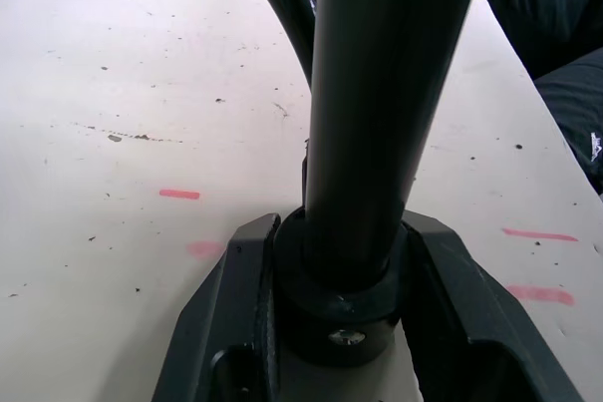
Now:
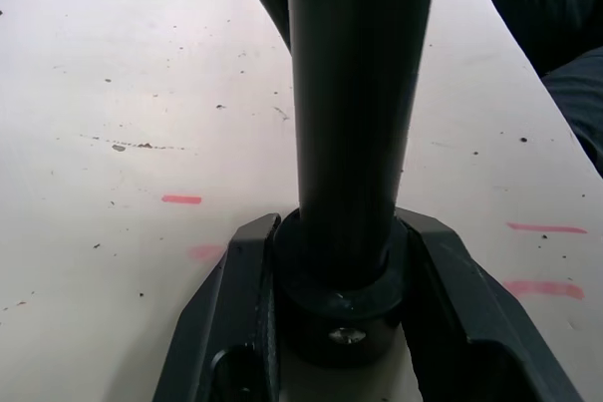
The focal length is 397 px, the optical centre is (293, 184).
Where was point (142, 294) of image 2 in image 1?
[138, 290]
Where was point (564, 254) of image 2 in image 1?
[556, 261]
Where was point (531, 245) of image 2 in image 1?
[525, 251]
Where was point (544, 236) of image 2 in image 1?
[537, 243]
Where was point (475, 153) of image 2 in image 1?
[472, 158]
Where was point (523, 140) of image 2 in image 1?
[518, 147]
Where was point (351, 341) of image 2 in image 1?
[350, 343]
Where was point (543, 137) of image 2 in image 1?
[537, 144]
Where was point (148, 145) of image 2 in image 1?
[145, 136]
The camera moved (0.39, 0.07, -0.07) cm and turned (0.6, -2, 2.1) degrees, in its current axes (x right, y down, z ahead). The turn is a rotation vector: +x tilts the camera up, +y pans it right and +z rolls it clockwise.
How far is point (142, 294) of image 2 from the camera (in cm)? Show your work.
Match in image 1: (138, 290)
Lens distortion: small
Corrected for the turn = (138, 290) rotated by (-0.6, 2, -2.1) degrees = (157, 298)
Disparity in x = 157 - 142 = 15 px
Pixels from centre = 157 - 293 = -136 px
Depth = (focal length * move right - pixels from centre * move ahead) / disparity = (397 * 0.39 - (-136) * (-0.07)) / 15 = (154.83 - 9.52) / 15 = 145.31 / 15 = 9.7 cm
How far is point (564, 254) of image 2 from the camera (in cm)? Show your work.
Match in image 1: (556, 261)
Lens distortion: small
Corrected for the turn = (556, 261) rotated by (-0.6, 2, -2.1) degrees = (580, 257)
Disparity in x = 580 - 564 = 16 px
Pixels from centre = 580 - 293 = 287 px
Depth = (focal length * move right - pixels from centre * move ahead) / disparity = (397 * 0.39 - 287 * (-0.07)) / 16 = (154.83 - (-20.09)) / 16 = 174.92 / 16 = 10.9 cm
